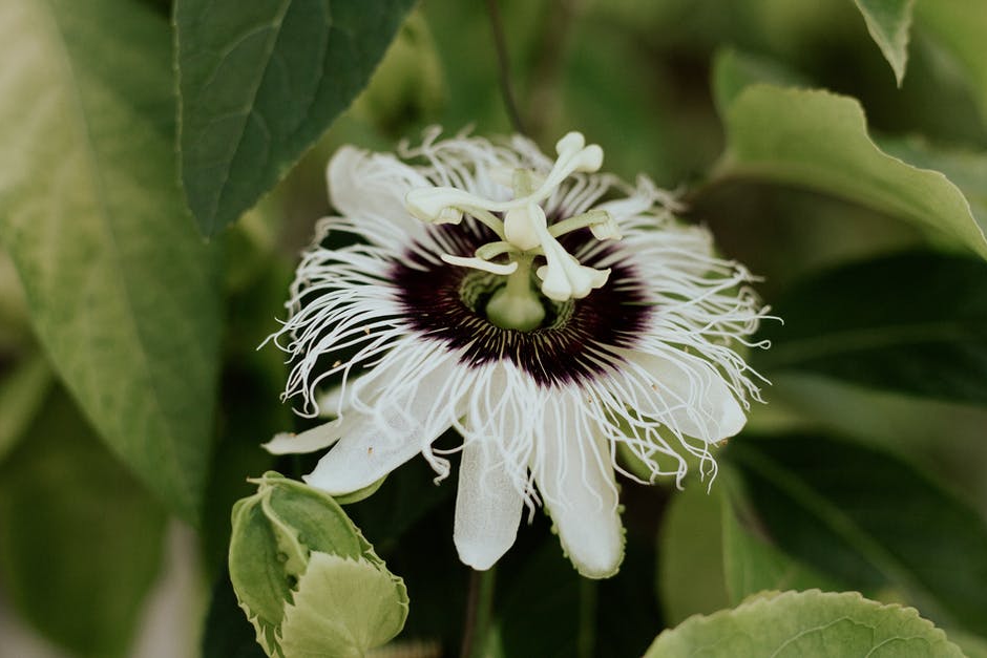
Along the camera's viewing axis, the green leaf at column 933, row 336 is 27.4 cm out.
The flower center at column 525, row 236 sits 21.3 cm from the camera.
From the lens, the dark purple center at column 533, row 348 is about 21.6 cm away.
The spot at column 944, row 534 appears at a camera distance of 26.8 cm.
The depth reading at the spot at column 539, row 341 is 21.8 cm.
